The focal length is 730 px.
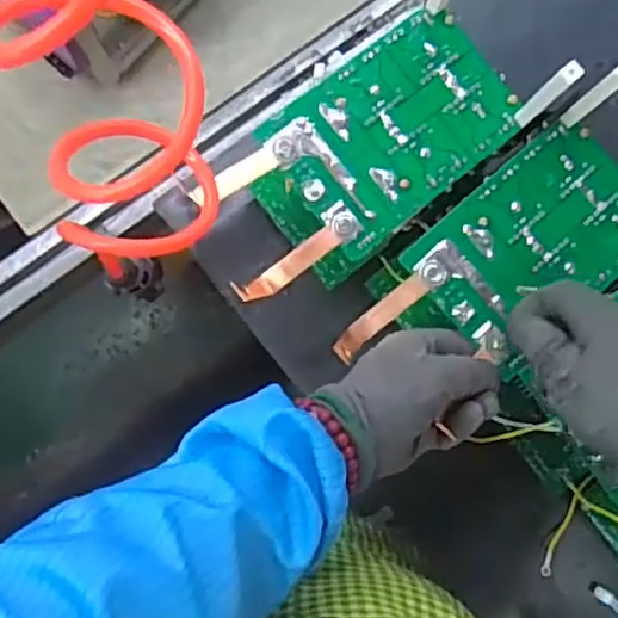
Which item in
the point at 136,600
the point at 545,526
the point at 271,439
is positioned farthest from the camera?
the point at 545,526

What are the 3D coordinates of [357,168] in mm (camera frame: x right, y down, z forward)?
(33, -96, 496)

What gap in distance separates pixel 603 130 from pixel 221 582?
0.50 metres

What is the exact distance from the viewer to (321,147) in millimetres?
495

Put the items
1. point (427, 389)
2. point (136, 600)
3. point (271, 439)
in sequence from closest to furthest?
1. point (136, 600)
2. point (271, 439)
3. point (427, 389)

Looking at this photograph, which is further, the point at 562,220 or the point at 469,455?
the point at 469,455

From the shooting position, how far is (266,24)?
651 mm

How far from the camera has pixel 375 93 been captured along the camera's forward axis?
499 millimetres

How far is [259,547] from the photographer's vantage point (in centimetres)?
36.4

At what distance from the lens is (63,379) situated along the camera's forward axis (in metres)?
1.31

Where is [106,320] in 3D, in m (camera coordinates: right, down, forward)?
(-0.354, 0.019, 1.307)

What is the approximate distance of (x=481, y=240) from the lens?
1.626ft

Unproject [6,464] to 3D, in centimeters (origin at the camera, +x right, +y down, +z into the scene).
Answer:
(-52.0, 26.7, 130.6)

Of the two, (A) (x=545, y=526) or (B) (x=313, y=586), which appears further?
(A) (x=545, y=526)

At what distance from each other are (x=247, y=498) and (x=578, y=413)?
19.0 centimetres

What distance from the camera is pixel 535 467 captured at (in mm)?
579

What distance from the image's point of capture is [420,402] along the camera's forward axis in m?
0.44

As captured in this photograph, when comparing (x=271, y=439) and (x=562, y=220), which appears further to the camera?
(x=562, y=220)

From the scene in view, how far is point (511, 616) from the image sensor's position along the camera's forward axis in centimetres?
60.3

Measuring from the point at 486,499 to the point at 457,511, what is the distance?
0.03 metres

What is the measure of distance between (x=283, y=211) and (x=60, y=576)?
1.120 ft

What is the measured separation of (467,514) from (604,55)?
1.419 feet

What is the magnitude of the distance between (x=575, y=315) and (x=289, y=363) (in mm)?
260
